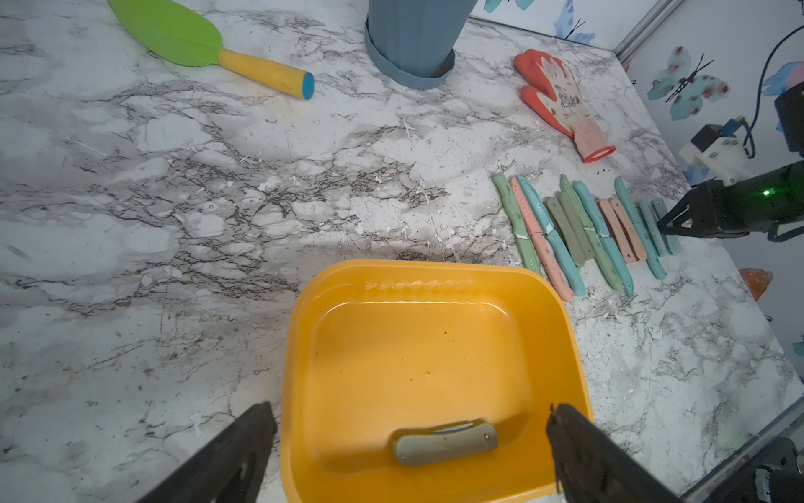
approach-axis distance from the fingertips to the box near (413, 339) - 14.8 centimetres.
sideways move to the box near (413, 339) - 0.8 centimetres to the right.
